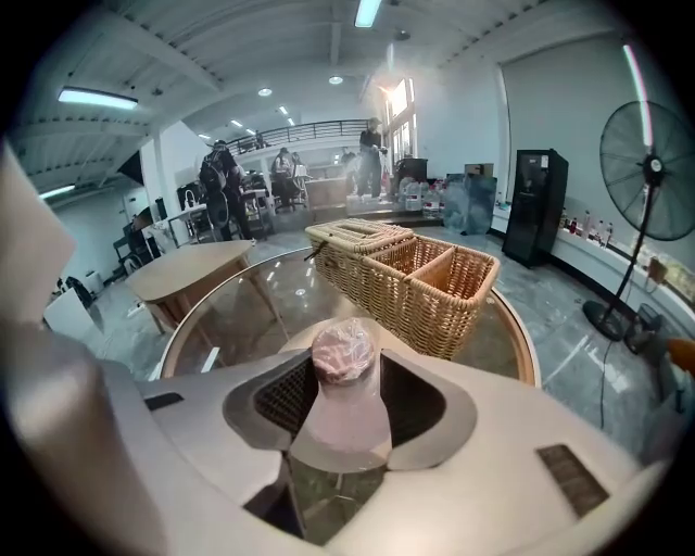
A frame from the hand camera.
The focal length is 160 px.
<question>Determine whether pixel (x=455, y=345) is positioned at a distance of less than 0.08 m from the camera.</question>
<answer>no</answer>
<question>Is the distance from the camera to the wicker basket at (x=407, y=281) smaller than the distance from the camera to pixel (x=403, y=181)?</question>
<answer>yes</answer>
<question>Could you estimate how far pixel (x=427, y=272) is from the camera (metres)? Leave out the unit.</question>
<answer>0.177</answer>
